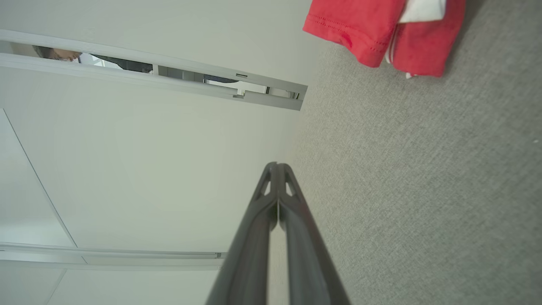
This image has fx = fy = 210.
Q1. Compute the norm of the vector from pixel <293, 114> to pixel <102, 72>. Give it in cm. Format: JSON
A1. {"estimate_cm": 63.1}

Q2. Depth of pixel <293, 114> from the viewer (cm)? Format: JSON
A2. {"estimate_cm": 77.0}

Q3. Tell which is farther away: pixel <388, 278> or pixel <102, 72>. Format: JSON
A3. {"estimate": "pixel <102, 72>"}

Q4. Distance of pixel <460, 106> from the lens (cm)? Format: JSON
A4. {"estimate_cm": 12.4}

